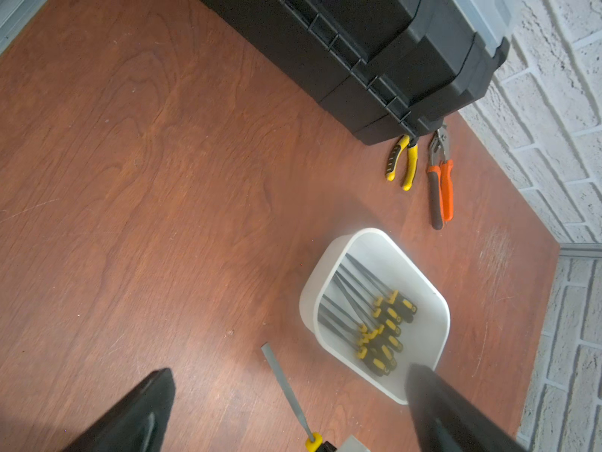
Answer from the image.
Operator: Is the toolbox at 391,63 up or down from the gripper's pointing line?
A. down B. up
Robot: B. up
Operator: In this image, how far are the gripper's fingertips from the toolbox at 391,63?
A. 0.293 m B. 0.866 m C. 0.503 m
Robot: A. 0.293 m
